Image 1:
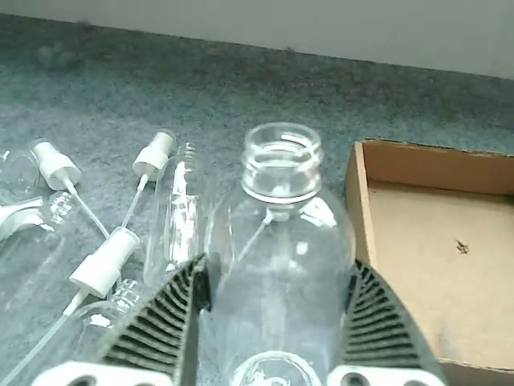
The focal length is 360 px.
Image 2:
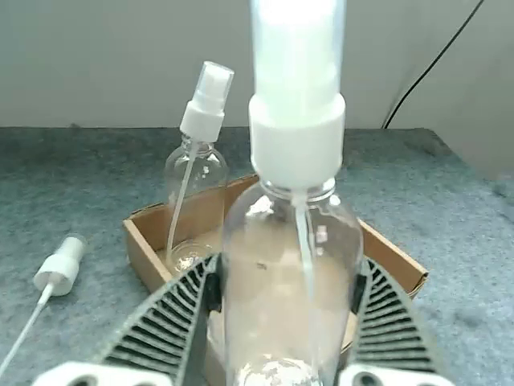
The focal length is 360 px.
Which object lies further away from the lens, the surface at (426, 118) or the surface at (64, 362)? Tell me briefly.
The surface at (426, 118) is further away.
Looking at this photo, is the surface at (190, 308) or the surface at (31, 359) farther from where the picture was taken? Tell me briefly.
The surface at (31, 359), it's more distant.
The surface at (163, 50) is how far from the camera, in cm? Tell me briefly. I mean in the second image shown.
It's roughly 40.0 centimeters from the lens.
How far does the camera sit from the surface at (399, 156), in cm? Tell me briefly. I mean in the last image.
Approximately 49.4 centimeters.
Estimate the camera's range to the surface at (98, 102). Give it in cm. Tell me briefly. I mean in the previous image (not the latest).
The depth is 34.4 centimeters.
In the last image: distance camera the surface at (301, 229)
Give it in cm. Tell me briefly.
The depth is 9.4 centimeters.
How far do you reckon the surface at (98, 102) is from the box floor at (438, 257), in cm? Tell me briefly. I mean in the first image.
It comes to 32.1 centimeters.
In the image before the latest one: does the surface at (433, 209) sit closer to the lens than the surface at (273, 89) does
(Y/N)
Y.
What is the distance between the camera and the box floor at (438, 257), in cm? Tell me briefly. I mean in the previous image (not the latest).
25.7 centimeters from the camera.
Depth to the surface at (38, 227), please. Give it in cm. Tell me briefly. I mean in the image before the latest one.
25.2 centimeters or so.
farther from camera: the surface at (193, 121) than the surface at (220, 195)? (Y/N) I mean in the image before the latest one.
Y.
